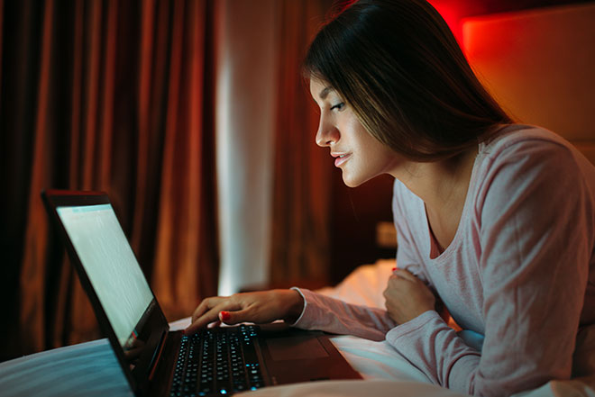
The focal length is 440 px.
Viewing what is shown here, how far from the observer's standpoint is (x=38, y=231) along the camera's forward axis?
5.47 ft

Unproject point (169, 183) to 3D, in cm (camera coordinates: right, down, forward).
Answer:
(-63, -8, 219)

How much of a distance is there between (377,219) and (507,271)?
7.23 feet

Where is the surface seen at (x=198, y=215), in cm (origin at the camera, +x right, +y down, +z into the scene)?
(-54, 9, 241)

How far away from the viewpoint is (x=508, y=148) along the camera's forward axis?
682 millimetres

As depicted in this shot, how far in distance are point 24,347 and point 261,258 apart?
5.11 feet

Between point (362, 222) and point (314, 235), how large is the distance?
0.36m

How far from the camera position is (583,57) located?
5.94 feet

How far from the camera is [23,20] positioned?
1.61 meters

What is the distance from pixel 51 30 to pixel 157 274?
3.79 feet

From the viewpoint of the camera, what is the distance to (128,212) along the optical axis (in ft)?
6.77

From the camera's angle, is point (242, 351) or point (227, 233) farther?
point (227, 233)

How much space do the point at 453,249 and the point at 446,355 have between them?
7.6 inches

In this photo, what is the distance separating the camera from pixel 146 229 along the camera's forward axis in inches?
85.7

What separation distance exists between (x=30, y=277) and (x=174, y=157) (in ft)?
2.90

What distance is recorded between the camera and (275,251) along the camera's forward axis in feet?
9.58

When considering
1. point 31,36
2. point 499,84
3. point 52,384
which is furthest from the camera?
point 499,84

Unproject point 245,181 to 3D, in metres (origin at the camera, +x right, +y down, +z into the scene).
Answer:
(-0.33, -0.11, 2.87)

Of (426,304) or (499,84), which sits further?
(499,84)

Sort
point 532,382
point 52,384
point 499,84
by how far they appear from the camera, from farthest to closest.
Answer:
point 499,84, point 52,384, point 532,382

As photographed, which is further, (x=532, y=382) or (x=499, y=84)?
(x=499, y=84)

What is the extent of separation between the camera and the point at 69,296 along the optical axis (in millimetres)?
1814

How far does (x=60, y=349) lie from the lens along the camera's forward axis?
2.73 ft
